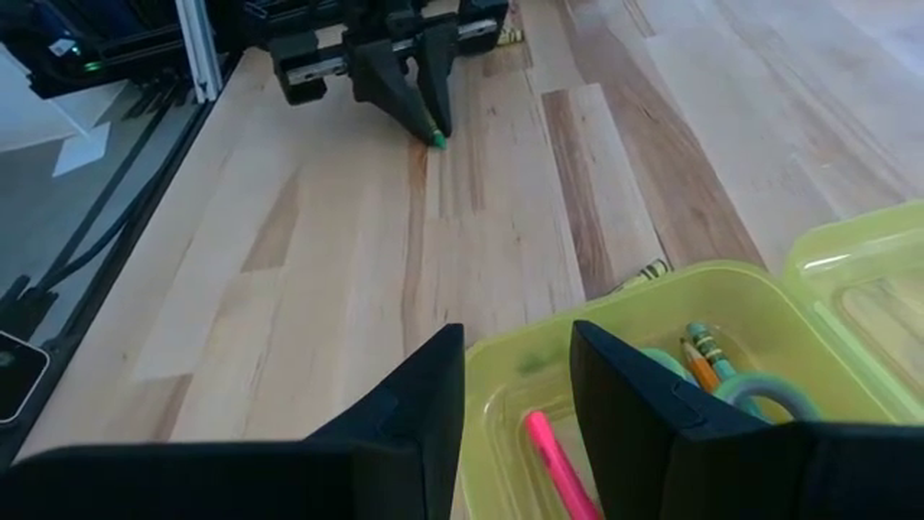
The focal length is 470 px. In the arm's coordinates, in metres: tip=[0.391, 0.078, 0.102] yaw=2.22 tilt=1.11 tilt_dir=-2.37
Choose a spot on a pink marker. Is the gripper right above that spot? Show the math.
Pink marker: at (556, 461)
Where the gripper would land: (561, 472)
Offset right in the picture: about -0.002 m
Offset up in the picture: about 0.004 m
Picture right, in the arm's axes = (cos(yaw), sin(yaw)) = (cos(2.22), sin(2.22)) = (-0.605, 0.797)
Picture up, in the arm's axes = (-sin(yaw), cos(yaw)) = (-0.797, -0.605)
Move = offset right * picture right + offset up * picture up = -0.002 * (-0.605, 0.797) + 0.004 * (-0.797, -0.605) = (-0.002, -0.004) m
New position = tip + move = (0.391, 0.078) + (-0.002, -0.004) = (0.389, 0.074) m
Distance to move = sqrt((-0.002)^2 + (-0.004)^2) = 0.004 m
Lined up (within 0.02 m)? 0.004 < 0.02, so yes
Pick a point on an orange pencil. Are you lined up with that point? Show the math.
Orange pencil: at (706, 376)
Where the gripper would land: (561, 472)
Offset right in the picture: about 0.063 m
Offset up in the picture: about 0.033 m
Picture right, in the arm's axes = (cos(yaw), sin(yaw)) = (cos(2.22), sin(2.22)) = (-0.605, 0.797)
Picture up, in the arm's axes = (-sin(yaw), cos(yaw)) = (-0.797, -0.605)
Move = offset right * picture right + offset up * picture up = 0.063 * (-0.605, 0.797) + 0.033 * (-0.797, -0.605) = (-0.064, 0.030) m
New position = tip + move = (0.391, 0.078) + (-0.064, 0.030) = (0.327, 0.108) m
Distance to move = sqrt((-0.064)^2 + 0.030^2) = 0.071 m
Lined up (within 0.02 m)? 0.071 >= 0.02, so no
